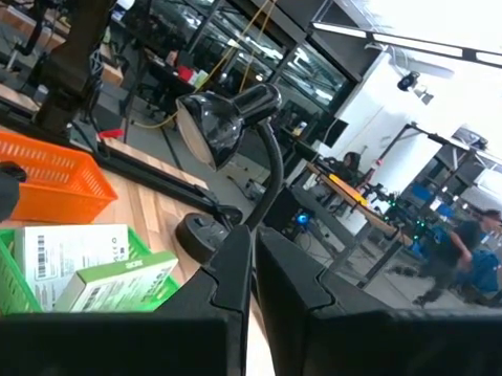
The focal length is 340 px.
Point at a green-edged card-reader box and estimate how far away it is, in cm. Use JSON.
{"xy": [110, 287], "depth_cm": 27.9}
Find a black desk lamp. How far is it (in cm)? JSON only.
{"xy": [215, 117], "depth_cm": 51.6}
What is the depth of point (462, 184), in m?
3.900
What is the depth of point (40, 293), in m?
0.282
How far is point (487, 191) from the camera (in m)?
3.788
